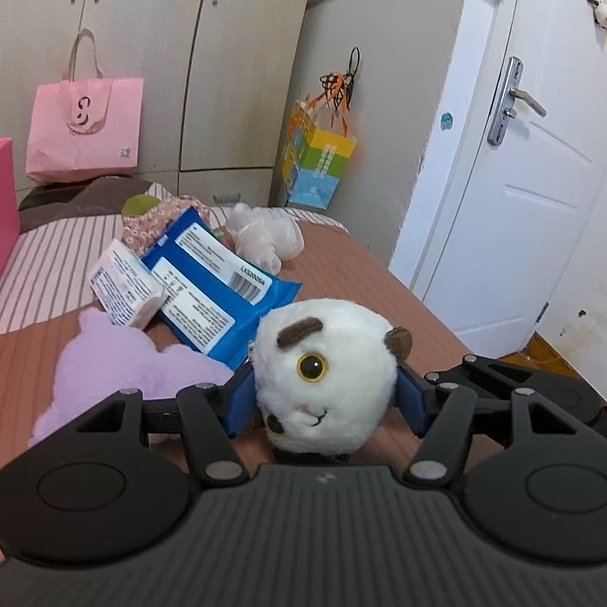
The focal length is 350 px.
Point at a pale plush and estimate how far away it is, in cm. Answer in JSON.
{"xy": [328, 416], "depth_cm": 12.2}
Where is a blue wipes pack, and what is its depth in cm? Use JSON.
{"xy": [217, 302], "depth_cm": 22.0}
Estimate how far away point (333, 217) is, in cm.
88.6
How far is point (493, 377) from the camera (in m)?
0.16
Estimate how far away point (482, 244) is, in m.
0.83
